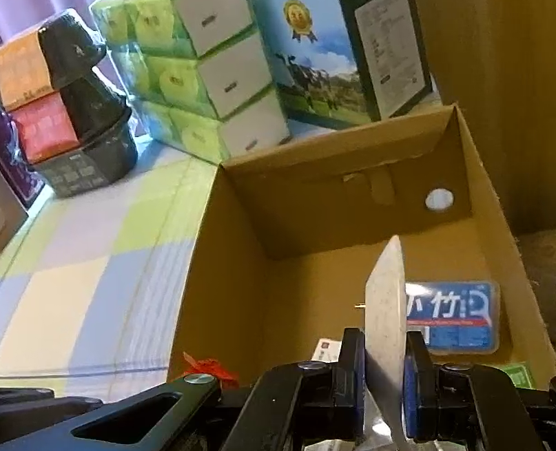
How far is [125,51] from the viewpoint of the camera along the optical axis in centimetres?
68.1

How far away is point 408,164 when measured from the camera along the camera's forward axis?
1.416 ft

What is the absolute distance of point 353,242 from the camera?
0.496 meters

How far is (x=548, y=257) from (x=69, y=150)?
2.544 ft

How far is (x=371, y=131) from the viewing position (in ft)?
1.358

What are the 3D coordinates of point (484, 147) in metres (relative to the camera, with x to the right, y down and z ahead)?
(0.341, -0.132, 0.813)

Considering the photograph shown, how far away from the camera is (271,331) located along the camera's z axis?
461mm

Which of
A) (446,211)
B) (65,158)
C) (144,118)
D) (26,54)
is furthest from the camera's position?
(144,118)

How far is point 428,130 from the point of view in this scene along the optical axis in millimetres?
406

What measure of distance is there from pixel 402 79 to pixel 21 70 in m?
0.526

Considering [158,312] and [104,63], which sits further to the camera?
[104,63]

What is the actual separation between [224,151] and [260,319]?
0.255 meters

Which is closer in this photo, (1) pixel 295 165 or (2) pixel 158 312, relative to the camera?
(1) pixel 295 165

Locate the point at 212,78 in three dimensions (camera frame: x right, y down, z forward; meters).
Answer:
(-0.078, -0.166, 0.575)

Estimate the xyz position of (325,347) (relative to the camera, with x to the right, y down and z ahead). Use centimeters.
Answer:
(3.1, 8.2, 34.3)

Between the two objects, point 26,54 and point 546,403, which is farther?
point 26,54

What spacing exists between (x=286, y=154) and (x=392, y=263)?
30.7 cm

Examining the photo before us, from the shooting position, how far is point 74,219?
74.3 cm

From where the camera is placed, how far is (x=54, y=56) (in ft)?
2.111

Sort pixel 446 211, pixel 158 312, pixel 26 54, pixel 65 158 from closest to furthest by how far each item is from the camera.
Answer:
1. pixel 446 211
2. pixel 158 312
3. pixel 26 54
4. pixel 65 158

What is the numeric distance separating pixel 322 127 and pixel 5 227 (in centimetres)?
52.9

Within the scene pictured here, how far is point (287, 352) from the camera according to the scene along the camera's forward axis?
439 millimetres

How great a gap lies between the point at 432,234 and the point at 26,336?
0.499m
